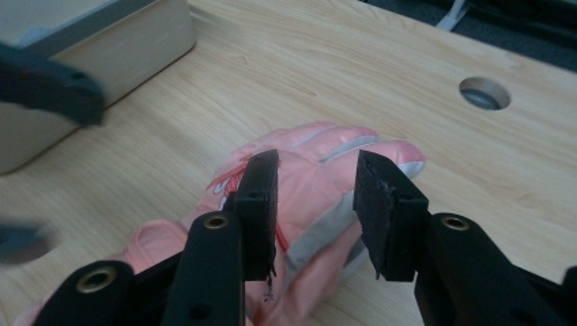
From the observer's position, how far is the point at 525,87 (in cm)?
30.7

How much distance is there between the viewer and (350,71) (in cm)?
32.5

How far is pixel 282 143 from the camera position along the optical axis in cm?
17.9

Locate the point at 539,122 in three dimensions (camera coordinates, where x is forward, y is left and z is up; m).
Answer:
(0.280, -0.240, 0.038)

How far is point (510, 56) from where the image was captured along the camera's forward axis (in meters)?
0.335

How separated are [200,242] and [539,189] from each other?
0.939 feet

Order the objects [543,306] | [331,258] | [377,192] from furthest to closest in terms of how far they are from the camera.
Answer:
1. [331,258]
2. [377,192]
3. [543,306]

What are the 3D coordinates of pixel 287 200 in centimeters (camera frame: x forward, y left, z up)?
(14.0, 0.0, -1.8)

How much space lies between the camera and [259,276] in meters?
0.079

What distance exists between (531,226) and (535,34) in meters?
1.673

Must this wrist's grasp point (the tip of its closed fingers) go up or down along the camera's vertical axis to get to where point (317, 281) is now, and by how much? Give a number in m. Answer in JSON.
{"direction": "down", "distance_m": 0.049}

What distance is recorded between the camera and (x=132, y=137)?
10.91 inches

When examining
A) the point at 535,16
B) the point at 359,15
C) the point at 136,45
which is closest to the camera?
the point at 136,45

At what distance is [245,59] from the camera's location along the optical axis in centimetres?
33.9

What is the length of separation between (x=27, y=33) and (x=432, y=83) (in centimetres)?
47.2

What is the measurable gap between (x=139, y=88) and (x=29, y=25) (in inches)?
7.06

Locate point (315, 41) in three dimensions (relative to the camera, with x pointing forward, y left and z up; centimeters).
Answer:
(35.6, -3.3, 14.7)

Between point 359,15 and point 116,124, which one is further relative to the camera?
point 359,15

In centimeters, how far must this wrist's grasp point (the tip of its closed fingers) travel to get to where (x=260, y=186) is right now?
3.6

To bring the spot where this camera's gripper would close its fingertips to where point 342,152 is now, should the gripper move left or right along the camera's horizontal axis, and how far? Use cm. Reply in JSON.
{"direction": "right", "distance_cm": 2.1}

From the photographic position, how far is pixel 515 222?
0.738ft

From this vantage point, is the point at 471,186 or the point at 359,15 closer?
the point at 471,186

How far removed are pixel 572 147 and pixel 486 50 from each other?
14.3cm

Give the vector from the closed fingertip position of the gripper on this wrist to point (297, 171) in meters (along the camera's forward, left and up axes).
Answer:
(0.035, 0.004, 0.002)

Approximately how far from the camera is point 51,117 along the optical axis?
25.4 centimetres

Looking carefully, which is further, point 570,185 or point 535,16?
point 535,16

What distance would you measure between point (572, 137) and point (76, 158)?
1.480ft
